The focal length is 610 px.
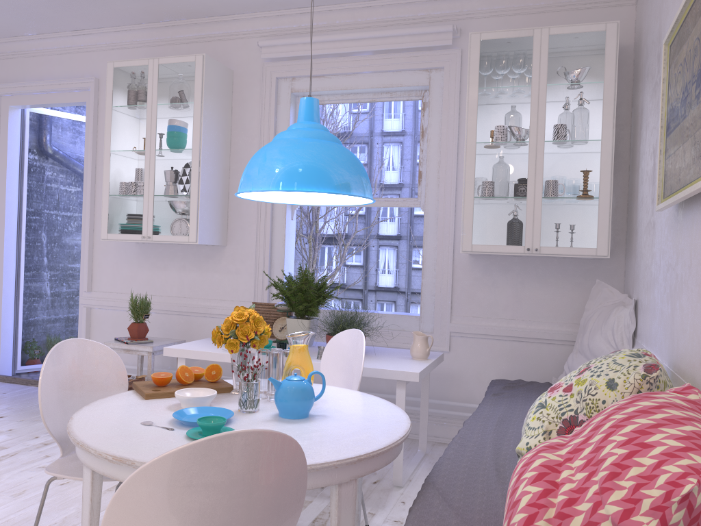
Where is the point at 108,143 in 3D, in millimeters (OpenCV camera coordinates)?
(-1759, -868, 4412)

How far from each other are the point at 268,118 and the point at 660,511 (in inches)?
151

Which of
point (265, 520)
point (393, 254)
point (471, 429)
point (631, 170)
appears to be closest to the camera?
point (265, 520)

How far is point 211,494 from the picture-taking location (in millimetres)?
1137

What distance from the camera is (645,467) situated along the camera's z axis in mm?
1206

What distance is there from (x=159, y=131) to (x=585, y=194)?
2.86 m

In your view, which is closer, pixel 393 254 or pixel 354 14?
pixel 354 14

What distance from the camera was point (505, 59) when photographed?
3530mm

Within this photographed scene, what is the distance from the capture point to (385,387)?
13.6ft

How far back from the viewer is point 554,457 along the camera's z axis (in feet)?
4.64

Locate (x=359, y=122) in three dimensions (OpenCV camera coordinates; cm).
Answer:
(6, -101, 438)

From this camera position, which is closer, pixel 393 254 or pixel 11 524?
pixel 11 524

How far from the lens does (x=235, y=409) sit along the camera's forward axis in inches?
84.7

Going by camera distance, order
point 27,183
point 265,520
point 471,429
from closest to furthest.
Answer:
point 265,520 < point 471,429 < point 27,183

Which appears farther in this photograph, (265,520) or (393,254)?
(393,254)

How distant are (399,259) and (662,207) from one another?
5480mm

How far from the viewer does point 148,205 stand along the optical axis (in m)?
4.30

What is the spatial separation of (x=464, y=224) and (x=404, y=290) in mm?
3981

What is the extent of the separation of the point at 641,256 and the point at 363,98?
87.2 inches

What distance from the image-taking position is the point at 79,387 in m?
2.26

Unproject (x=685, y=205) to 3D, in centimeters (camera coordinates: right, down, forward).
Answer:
(114, -20, 206)

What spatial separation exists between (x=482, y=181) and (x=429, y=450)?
1686 mm

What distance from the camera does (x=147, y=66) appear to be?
170 inches
